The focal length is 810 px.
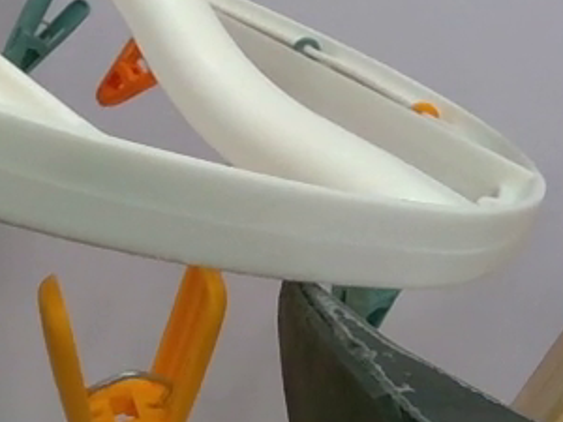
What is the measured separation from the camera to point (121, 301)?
62.4 cm

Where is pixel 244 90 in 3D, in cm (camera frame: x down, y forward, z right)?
(-2.4, 16.1, -0.8)

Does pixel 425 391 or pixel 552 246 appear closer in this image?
pixel 425 391

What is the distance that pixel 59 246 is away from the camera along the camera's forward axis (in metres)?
0.649

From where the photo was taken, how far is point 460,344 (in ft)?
1.668

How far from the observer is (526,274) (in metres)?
0.488

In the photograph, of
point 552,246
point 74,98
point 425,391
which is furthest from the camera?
point 74,98

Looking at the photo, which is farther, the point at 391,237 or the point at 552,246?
the point at 552,246

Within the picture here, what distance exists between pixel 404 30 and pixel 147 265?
0.253 m

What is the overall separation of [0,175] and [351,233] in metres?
0.054

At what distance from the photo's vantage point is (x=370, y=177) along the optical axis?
0.498 ft

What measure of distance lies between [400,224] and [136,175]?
46 millimetres

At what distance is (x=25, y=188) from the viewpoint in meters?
0.102

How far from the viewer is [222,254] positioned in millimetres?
115

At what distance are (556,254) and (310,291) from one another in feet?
1.227

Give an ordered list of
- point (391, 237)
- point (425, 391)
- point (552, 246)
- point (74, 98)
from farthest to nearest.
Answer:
point (74, 98) → point (552, 246) → point (391, 237) → point (425, 391)

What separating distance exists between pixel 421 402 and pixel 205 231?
1.47 inches

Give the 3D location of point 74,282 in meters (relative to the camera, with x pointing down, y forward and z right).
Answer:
(0.058, 0.644, -0.168)

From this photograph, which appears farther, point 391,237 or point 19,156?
point 391,237

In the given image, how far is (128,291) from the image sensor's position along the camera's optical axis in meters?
0.619

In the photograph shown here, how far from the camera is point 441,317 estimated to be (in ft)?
1.679

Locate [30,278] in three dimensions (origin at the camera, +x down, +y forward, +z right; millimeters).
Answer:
(57, 665, -211)
